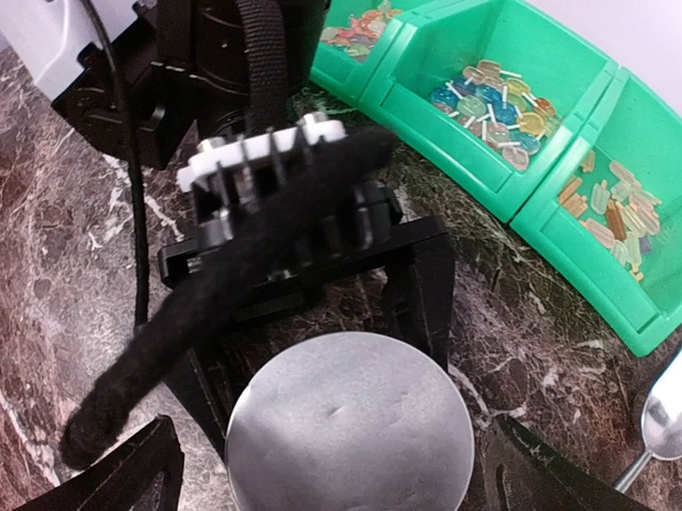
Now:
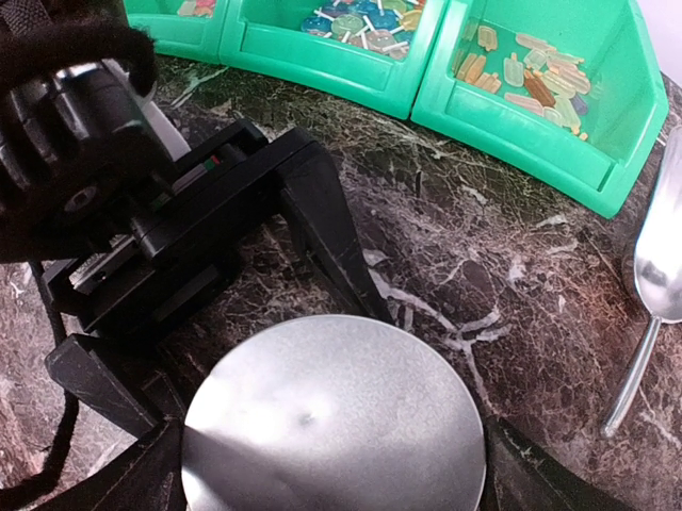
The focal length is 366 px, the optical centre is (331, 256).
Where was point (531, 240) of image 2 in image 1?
[569, 355]
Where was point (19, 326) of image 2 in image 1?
[87, 278]
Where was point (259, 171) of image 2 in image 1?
[397, 247]
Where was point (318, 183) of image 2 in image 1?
[438, 272]
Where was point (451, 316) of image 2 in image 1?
[488, 401]
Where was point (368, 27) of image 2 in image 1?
[489, 115]
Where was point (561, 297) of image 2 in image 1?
[577, 410]
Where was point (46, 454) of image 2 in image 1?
[78, 405]
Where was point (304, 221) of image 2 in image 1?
[418, 300]
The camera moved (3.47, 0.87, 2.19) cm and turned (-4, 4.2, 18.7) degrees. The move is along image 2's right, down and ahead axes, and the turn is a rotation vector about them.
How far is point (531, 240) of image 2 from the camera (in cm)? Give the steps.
Match in image 1: (569, 355)
Lens distortion: too large to triangulate
Depth by eye ≈ 17.6 cm
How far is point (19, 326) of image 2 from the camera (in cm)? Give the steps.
Match in image 1: (87, 278)
Lens distortion: too large to triangulate
Depth by eye ≈ 16.8 cm
